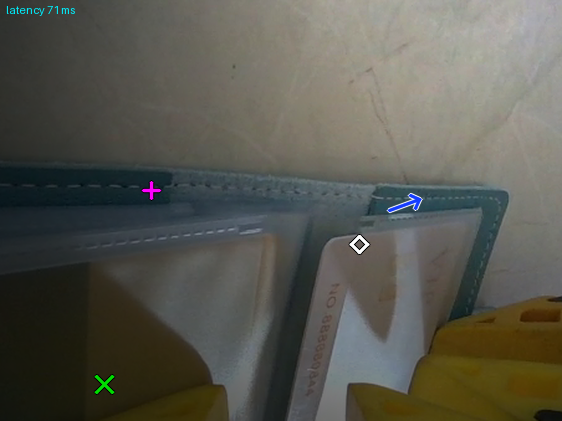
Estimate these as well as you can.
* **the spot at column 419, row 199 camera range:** 0.119 m
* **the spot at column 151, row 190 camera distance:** 0.079 m
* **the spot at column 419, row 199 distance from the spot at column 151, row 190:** 0.067 m
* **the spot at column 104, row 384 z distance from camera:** 0.074 m
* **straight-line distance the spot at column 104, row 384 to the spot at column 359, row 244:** 0.054 m
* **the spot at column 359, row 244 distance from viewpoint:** 0.099 m
